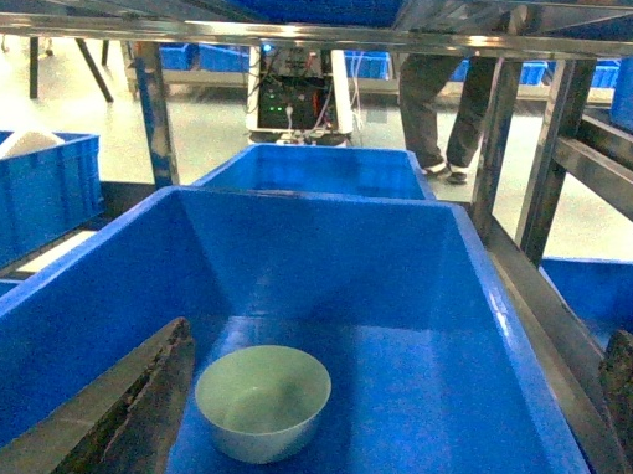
(1) Lateral shift needed to align the end effector with the blue bin at (443, 421)? [mm] No need to be exact. Leave out the unit. Use signs: + is left.
Solution: -74
(2) How far ahead, along the approach direction, is the blue bin at (443, 421) from the gripper fingers? [mm] No need to be exact. Leave out the unit.
Solution: 243
(3) As viewed from the wrist camera, by how much is the blue bin at (443, 421) above or below the gripper's line? [mm] No need to be exact. Leave out the unit. Positive means up.
Solution: -334
